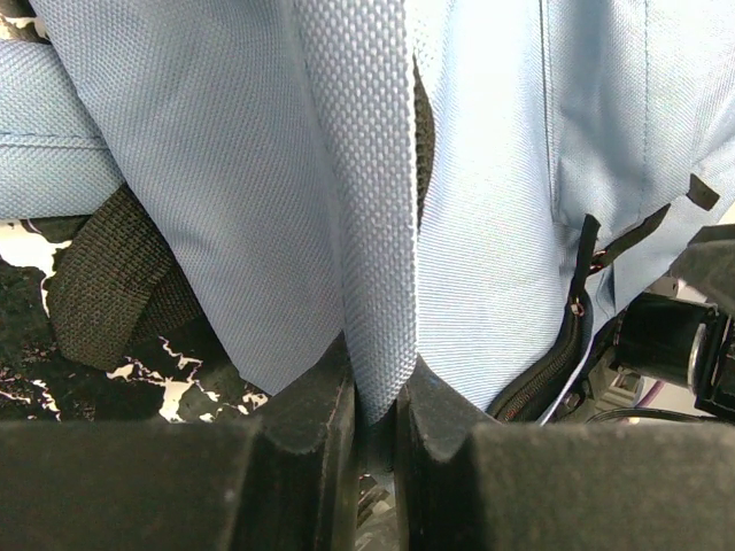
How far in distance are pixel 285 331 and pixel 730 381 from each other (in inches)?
11.25

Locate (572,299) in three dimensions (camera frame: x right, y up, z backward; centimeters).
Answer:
(10.8, -1.2, -25.7)

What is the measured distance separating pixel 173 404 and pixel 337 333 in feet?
0.254

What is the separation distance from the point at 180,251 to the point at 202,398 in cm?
6.0

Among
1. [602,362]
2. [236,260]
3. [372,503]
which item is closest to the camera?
[236,260]

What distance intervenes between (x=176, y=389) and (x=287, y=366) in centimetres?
4.9

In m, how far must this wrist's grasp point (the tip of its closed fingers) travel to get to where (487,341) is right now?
0.080

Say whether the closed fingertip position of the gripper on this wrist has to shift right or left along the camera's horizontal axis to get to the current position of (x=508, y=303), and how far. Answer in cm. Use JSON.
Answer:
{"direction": "right", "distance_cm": 5.9}

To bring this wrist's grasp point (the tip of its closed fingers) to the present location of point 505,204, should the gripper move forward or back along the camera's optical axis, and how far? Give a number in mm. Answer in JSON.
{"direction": "forward", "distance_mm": 55}

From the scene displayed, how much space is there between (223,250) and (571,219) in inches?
6.71

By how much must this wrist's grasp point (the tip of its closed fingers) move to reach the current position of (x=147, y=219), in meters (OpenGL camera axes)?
(-0.072, 0.037, -0.010)

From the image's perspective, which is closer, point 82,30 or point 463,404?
point 463,404

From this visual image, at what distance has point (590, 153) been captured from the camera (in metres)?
0.229

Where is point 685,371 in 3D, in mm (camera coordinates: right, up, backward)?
(211, -64, -319)

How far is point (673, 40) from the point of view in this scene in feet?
0.691

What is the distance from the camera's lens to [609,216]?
0.241 metres

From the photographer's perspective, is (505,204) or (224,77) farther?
(505,204)

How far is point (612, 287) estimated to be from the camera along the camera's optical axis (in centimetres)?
28.7

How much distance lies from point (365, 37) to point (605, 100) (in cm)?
17.7

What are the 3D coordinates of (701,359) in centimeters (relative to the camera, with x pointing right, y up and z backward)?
(21.7, -5.5, -31.2)

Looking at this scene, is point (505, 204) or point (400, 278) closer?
point (400, 278)

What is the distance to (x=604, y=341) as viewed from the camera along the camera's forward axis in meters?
0.351

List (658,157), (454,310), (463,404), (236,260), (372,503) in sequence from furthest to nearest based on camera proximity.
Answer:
(372,503), (658,157), (454,310), (236,260), (463,404)

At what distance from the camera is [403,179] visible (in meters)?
0.088

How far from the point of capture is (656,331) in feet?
1.098

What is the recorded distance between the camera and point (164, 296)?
0.167m

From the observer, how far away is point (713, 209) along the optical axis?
25.7 cm
